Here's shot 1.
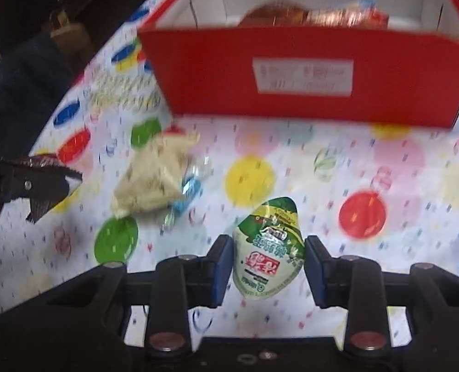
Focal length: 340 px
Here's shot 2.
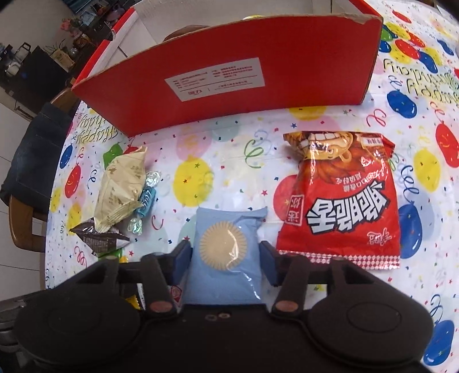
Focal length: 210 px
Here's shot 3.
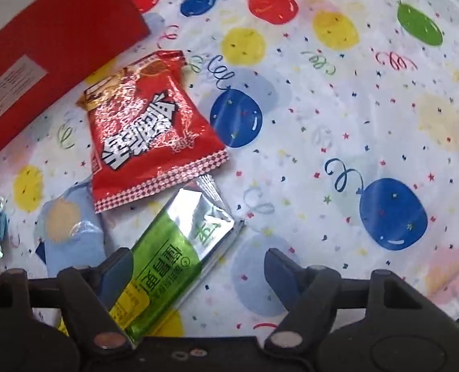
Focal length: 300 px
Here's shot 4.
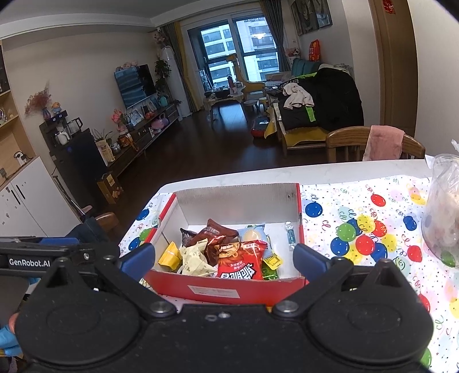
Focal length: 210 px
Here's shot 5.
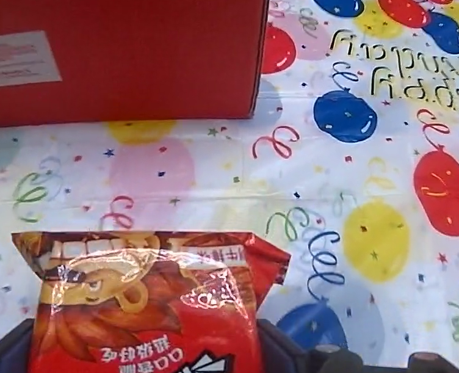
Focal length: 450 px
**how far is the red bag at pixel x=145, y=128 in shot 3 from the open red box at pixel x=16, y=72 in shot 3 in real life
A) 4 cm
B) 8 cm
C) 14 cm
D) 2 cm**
C) 14 cm

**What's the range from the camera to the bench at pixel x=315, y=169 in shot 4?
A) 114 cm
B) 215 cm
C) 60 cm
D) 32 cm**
C) 60 cm

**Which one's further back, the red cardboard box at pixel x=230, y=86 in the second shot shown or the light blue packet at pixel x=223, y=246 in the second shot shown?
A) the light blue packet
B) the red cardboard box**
B) the red cardboard box

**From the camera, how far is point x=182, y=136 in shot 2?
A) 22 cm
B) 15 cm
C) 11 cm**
A) 22 cm

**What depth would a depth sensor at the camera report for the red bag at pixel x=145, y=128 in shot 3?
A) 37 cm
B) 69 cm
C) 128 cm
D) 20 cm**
D) 20 cm

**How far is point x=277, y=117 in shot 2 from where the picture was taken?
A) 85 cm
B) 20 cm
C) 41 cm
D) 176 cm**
B) 20 cm

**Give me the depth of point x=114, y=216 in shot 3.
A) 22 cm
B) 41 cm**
A) 22 cm

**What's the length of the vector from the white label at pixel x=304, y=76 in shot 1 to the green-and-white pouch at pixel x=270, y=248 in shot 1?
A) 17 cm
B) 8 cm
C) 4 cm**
A) 17 cm

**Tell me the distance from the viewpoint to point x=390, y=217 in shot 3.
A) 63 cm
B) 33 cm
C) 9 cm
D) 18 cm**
D) 18 cm

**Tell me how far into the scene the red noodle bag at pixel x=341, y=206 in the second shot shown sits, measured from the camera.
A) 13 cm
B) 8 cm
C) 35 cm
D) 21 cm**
A) 13 cm

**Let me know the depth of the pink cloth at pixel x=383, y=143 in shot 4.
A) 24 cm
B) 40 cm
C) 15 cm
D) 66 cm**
D) 66 cm

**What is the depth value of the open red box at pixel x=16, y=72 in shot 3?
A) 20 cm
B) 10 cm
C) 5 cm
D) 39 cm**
A) 20 cm

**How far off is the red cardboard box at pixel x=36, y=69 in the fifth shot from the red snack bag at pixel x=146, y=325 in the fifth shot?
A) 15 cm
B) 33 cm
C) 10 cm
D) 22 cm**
A) 15 cm

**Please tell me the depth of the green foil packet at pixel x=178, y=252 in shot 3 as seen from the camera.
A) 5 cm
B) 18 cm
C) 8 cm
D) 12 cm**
B) 18 cm

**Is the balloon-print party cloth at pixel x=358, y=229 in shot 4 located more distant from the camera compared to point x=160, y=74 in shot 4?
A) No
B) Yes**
A) No

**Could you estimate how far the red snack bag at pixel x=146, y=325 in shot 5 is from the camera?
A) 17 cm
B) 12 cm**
B) 12 cm

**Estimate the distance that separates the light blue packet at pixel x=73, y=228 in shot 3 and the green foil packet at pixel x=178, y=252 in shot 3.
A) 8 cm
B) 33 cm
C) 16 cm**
A) 8 cm

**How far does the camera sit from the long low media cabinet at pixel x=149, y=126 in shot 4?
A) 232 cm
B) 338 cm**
B) 338 cm

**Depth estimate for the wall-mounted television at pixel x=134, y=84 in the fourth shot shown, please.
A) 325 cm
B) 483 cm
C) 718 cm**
A) 325 cm

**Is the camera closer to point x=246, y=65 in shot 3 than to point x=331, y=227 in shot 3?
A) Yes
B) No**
B) No

